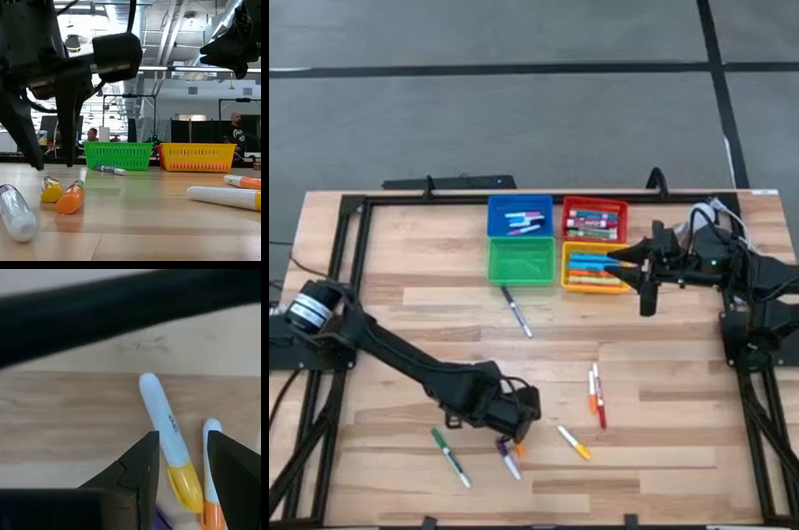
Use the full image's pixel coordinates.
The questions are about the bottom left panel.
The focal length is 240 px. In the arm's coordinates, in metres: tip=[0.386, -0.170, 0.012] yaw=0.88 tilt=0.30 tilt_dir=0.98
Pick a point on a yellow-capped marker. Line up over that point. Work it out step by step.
Yellow-capped marker: at (170, 439)
Where the gripper would land: (177, 432)
Gap right in the picture ≈ -0.005 m
Gap up in the picture ≈ -0.004 m
Picture right, in the arm's axes = (cos(yaw), sin(yaw)) = (cos(0.88), sin(0.88)) = (0.637, 0.771)
Picture up, in the arm's axes = (-sin(yaw), cos(yaw)) = (-0.771, 0.637)
Move = gap right × picture right + gap up × picture up = -0.005 × (0.637, 0.771) + (-0.004) × (-0.771, 0.637) = (0.000, -0.006) m
New position = tip + move = (0.386, -0.170) + (0.000, -0.006) = (0.386, -0.176) m
Distance to move = √(0.000² + (-0.006)²) = 0.006 m
Lined up before moving (within 0.02 m)? 0.006 < 0.02, so yes
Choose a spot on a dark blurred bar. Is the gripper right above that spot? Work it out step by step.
Dark blurred bar: at (112, 312)
Where the gripper would land: (177, 432)
Gap right in the picture ≈ -0.028 m
Gap up in the picture ≈ 0.057 m
Picture right, in the arm's axes = (cos(yaw), sin(yaw)) = (cos(0.88), sin(0.88)) = (0.637, 0.771)
Picture up, in the arm's axes = (-sin(yaw), cos(yaw)) = (-0.771, 0.637)
Move = gap right × picture right + gap up × picture up = -0.028 × (0.637, 0.771) + 0.057 × (-0.771, 0.637) = (-0.062, 0.015) m
New position = tip + move = (0.386, -0.170) + (-0.062, 0.015) = (0.324, -0.155) m
Distance to move = √((-0.062)² + 0.015²) = 0.064 m
Lined up (within 0.02 m)? 0.064 ≥ 0.02, so no
